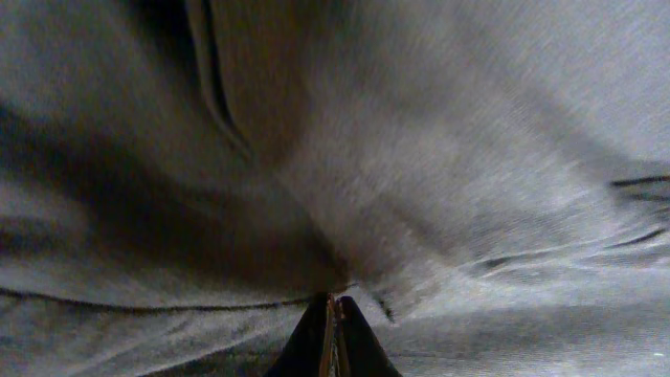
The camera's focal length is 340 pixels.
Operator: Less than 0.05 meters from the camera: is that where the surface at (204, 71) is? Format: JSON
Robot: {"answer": false}
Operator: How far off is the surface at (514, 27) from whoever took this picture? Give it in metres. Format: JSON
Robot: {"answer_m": 0.081}
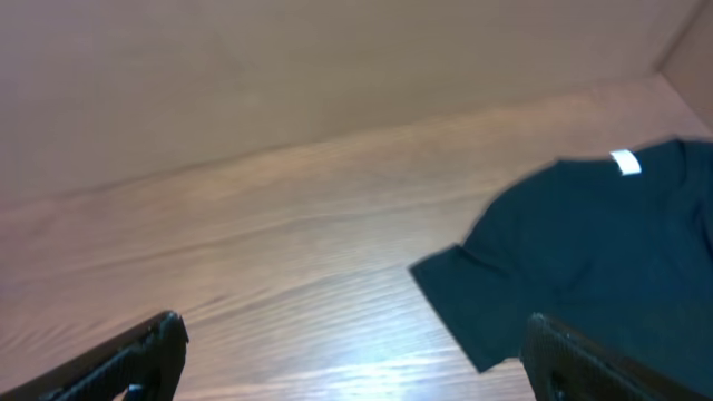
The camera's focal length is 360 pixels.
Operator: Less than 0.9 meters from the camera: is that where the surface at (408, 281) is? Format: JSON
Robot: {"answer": true}
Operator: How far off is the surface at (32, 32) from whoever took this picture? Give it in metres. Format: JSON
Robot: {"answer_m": 0.404}
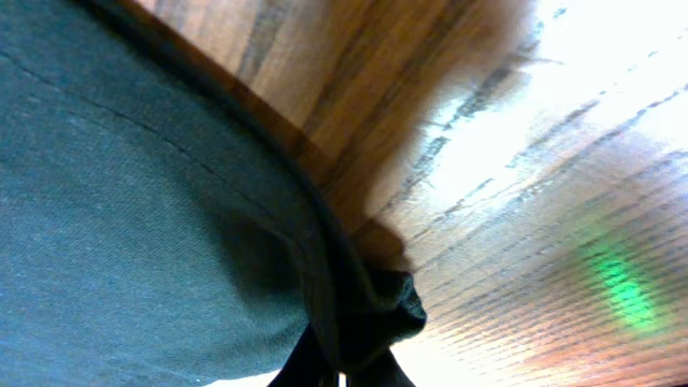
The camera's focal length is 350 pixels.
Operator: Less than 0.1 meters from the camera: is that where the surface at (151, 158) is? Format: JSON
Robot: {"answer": true}
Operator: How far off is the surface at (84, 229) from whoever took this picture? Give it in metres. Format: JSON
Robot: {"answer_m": 0.080}
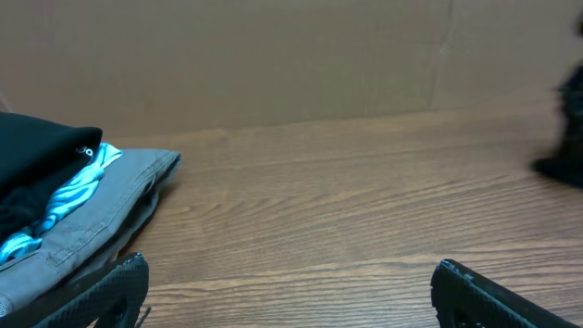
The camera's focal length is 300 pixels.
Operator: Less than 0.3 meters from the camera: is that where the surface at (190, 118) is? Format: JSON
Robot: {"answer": false}
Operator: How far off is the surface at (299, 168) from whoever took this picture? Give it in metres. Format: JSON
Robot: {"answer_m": 0.466}
